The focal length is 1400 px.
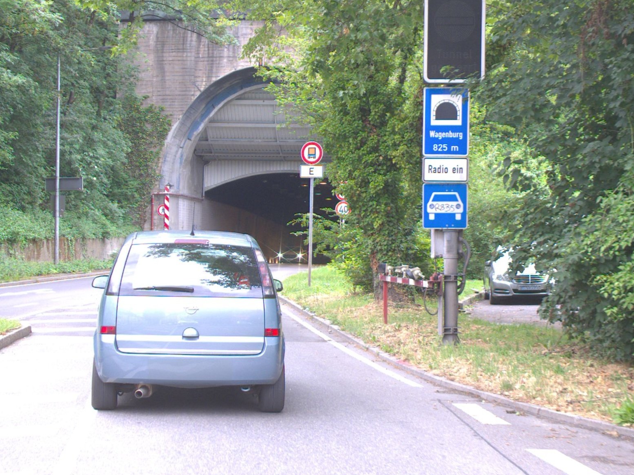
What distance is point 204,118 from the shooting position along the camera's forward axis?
74.8m

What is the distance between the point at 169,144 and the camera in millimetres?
73042

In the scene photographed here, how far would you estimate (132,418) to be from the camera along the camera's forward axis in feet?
38.4

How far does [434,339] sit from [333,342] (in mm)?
1996

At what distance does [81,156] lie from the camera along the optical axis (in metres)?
57.5

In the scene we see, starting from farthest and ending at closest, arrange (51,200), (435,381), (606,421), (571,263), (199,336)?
(51,200)
(435,381)
(571,263)
(606,421)
(199,336)

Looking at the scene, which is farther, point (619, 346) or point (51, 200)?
point (51, 200)

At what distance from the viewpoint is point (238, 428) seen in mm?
11284

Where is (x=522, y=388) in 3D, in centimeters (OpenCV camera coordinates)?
(204, 148, 1383)

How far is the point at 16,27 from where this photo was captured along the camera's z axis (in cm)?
4414

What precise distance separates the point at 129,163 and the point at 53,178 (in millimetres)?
17821

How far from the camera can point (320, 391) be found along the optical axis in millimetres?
14355

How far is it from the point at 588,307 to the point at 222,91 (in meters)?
60.6

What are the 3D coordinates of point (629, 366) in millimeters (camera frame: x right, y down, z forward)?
(3397, 1401, 15231)

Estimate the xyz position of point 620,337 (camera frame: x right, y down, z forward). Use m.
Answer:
(3.30, 1.09, 15.24)

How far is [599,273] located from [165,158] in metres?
60.0

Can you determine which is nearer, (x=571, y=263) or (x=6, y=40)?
(x=571, y=263)

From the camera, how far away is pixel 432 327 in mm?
21761

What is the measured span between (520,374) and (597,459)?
13.3 ft

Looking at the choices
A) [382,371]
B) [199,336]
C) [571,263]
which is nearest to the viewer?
[199,336]

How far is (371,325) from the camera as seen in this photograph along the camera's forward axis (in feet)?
72.9

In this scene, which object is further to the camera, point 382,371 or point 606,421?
point 382,371

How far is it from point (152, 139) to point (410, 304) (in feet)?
163
